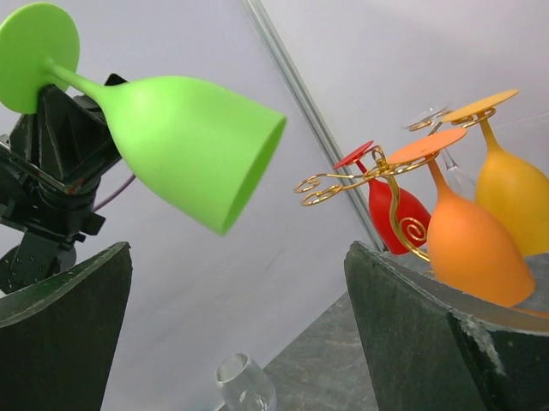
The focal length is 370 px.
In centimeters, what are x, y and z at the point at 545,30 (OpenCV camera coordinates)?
(38.0, -24.7, 55.5)

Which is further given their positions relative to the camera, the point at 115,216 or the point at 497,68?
the point at 115,216

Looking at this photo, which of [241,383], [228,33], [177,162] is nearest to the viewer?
[177,162]

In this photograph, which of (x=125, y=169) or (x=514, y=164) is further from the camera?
(x=125, y=169)

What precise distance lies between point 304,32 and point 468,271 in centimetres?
69.7

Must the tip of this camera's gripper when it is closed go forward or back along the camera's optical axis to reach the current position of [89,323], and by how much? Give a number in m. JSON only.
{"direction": "back", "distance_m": 0.046}

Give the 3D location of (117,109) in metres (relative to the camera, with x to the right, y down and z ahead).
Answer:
(-0.094, -0.058, 0.214)

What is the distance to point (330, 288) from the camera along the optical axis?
39.00 inches

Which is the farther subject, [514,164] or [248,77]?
[248,77]

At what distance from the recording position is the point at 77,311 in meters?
0.095

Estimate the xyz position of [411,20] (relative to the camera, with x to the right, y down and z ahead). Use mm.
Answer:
(242, -330, 681)

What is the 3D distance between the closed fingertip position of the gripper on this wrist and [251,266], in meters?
0.751

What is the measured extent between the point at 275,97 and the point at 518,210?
654mm

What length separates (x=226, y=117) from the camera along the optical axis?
20.1 centimetres

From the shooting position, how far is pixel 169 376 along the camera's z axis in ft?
2.547

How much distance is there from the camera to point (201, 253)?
82.9 cm

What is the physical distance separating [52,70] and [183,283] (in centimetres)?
62.7

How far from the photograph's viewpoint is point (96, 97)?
22.7 centimetres

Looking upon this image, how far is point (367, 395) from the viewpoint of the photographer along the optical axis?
1.937 ft

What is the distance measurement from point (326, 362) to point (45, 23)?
68.3 cm

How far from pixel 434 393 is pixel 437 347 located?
11 millimetres

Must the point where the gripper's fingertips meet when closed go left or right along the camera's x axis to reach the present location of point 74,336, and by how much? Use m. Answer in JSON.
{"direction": "left", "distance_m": 0.038}

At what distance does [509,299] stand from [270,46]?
0.789m

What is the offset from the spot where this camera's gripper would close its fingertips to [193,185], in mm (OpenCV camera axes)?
(-30, -28, 53)

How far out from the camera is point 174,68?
0.824m

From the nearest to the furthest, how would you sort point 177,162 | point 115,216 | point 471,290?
point 177,162 < point 471,290 < point 115,216

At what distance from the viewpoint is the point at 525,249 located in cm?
41.7
